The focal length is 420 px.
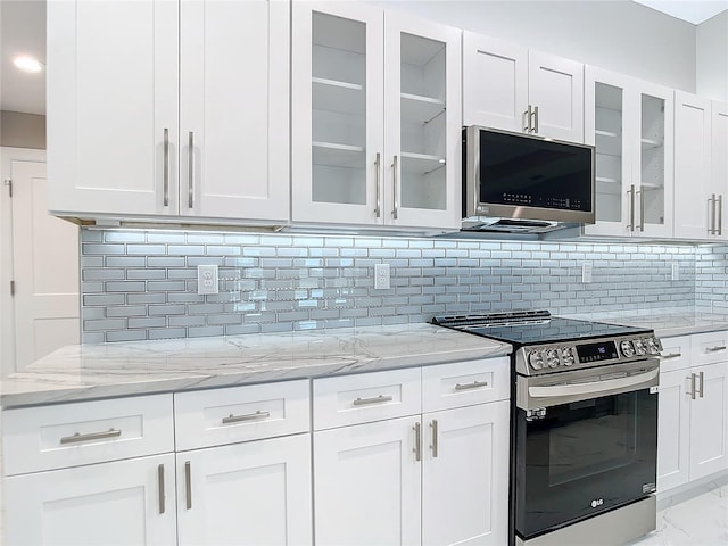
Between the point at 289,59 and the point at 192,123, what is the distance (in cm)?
47

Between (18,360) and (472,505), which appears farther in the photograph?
(18,360)

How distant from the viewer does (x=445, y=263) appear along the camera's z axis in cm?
237

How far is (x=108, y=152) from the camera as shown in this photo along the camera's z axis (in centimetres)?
145

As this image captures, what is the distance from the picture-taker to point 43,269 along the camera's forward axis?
3574 millimetres

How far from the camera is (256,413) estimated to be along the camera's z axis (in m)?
1.35

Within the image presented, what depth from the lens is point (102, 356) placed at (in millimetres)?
1498

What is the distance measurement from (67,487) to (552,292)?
2579 mm

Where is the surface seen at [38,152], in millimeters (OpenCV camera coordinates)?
(-2775, -1022, 3604)

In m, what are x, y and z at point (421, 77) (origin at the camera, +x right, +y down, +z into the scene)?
(0.27, -0.91, 1.98)

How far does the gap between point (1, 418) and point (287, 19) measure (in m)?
1.62

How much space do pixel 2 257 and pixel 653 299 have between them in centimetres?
514

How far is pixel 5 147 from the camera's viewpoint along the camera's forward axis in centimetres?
351

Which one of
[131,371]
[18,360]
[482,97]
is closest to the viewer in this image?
[131,371]

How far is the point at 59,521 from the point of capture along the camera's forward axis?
1153 mm

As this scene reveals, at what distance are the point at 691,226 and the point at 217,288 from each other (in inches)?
113

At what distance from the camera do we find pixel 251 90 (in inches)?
63.9

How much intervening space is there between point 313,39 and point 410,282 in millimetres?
1239

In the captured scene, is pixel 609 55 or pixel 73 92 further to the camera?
pixel 609 55

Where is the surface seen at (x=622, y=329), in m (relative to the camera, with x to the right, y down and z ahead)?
(1.27, 0.28, 2.08)

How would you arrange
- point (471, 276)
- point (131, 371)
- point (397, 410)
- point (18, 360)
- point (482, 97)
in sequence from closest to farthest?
point (131, 371) < point (397, 410) < point (482, 97) < point (471, 276) < point (18, 360)

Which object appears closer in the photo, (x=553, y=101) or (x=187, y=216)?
(x=187, y=216)

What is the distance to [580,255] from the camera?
281cm
